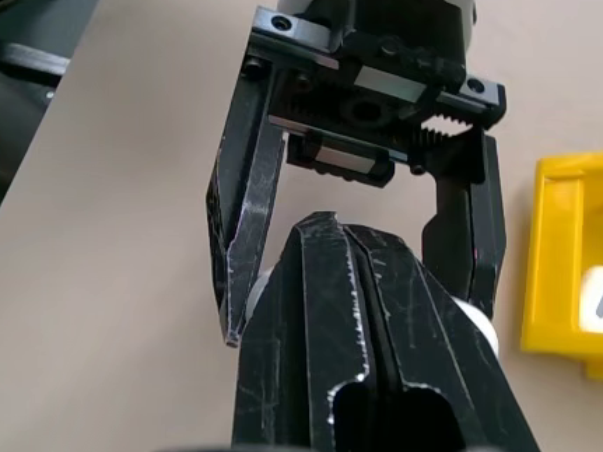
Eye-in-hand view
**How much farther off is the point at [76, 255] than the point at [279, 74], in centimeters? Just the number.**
12.8

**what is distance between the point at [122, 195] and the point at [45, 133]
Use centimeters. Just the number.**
5.2

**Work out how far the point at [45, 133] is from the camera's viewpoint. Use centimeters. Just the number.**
29.0

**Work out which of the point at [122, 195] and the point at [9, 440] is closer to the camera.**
point at [9, 440]

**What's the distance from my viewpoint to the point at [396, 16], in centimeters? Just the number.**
14.0

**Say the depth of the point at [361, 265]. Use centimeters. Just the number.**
7.7

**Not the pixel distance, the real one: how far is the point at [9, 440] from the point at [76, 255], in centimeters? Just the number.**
8.7

